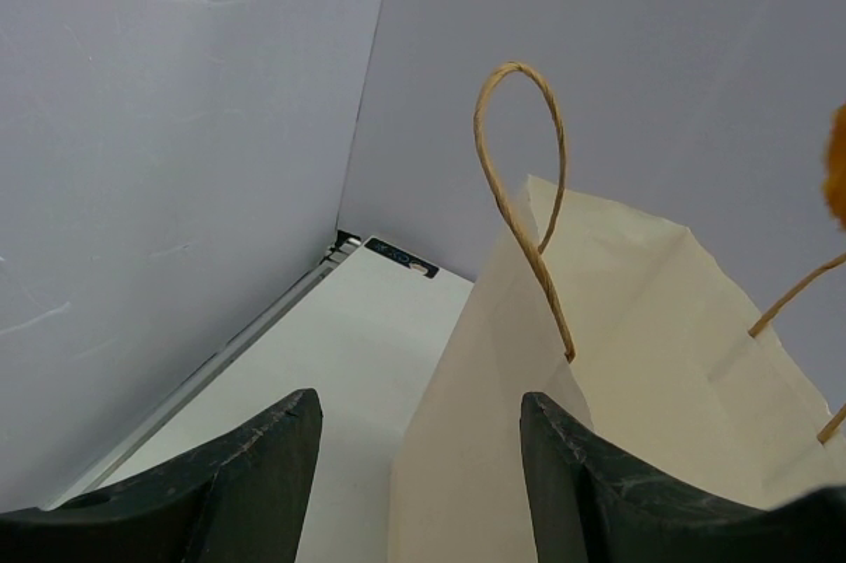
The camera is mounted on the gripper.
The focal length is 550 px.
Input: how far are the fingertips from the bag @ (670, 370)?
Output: Something like 23.4 centimeters.
